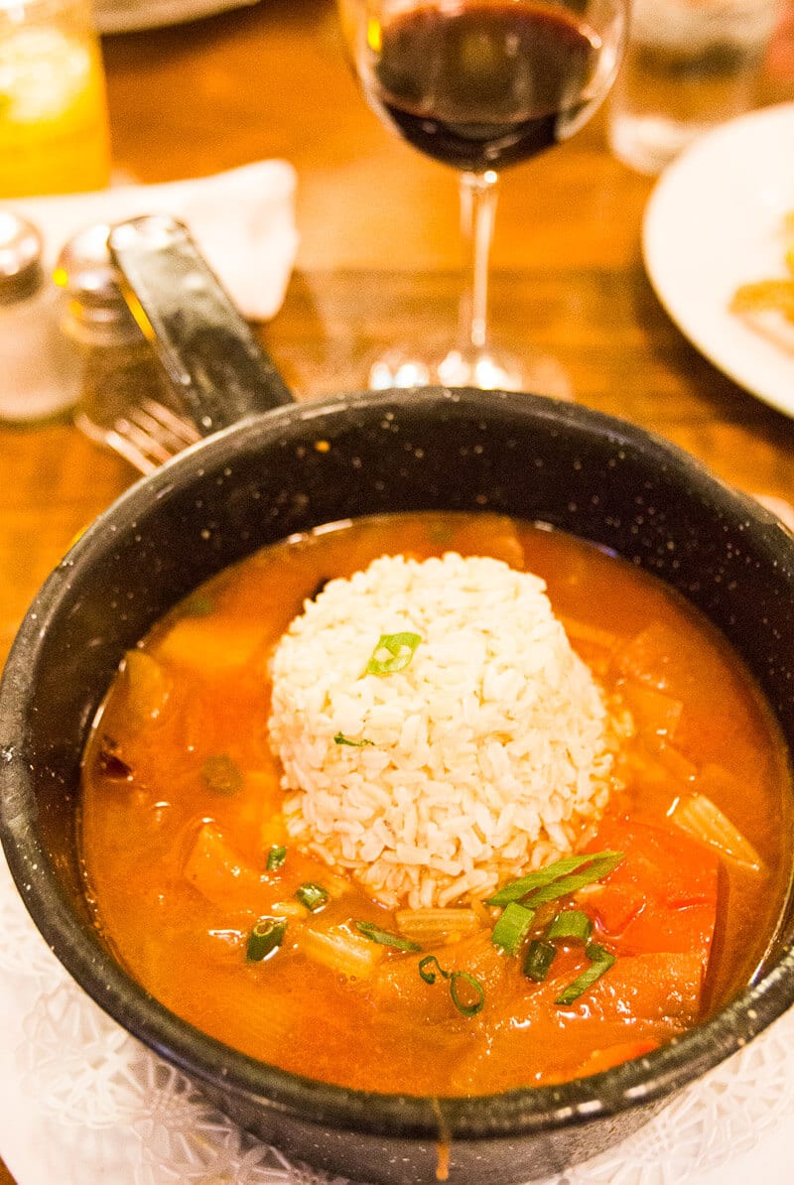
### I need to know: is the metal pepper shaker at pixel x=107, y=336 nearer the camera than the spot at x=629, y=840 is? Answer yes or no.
No.

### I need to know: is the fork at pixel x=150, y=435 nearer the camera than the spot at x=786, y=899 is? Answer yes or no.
No.

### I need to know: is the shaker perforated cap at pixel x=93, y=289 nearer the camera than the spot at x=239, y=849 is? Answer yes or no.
No.

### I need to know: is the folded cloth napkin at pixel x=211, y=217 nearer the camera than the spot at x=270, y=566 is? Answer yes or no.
No.

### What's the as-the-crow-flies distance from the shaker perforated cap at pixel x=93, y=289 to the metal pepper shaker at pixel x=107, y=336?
0.7 in.

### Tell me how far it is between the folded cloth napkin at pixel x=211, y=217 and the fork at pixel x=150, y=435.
4.3 in.

